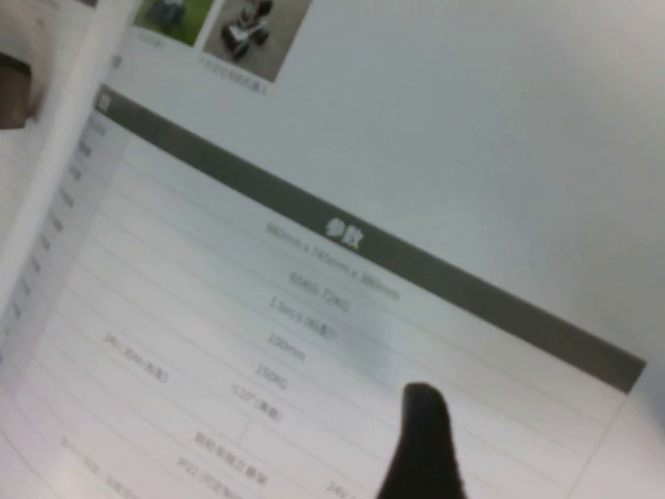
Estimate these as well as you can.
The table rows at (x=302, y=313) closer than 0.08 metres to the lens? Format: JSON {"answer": false}
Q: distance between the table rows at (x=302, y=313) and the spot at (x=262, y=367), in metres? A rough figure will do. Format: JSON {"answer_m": 0.02}
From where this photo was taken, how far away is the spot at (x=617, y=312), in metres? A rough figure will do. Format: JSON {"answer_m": 0.13}
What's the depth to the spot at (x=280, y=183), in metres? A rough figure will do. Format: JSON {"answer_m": 0.16}
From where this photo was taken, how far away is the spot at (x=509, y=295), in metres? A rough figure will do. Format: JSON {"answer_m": 0.14}
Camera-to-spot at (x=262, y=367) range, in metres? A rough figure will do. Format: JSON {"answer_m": 0.16}
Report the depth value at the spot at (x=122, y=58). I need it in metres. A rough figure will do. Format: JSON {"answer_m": 0.19}
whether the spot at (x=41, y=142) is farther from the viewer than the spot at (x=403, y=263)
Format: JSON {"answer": true}
